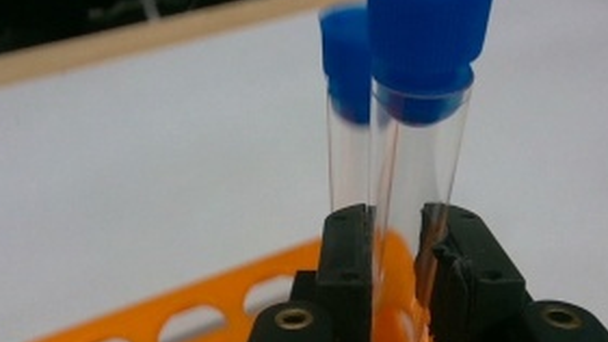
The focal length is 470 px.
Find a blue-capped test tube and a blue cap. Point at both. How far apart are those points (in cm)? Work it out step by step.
Blue-capped test tube: pixel (429, 63), depth: about 5.8 cm
Blue cap: pixel (342, 20), depth: about 7.1 cm
Gap in the image plane: about 1.6 cm
Depth gap = 7.1 - 5.8 = 1.3 cm
Total distance = sqrt(gap in the image plane^2 + depth gap^2) = sqrt(1.6^2 + 1.3^2) = 2.1 cm
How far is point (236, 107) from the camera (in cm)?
27.7
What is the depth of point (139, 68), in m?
0.31
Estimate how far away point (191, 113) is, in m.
0.27
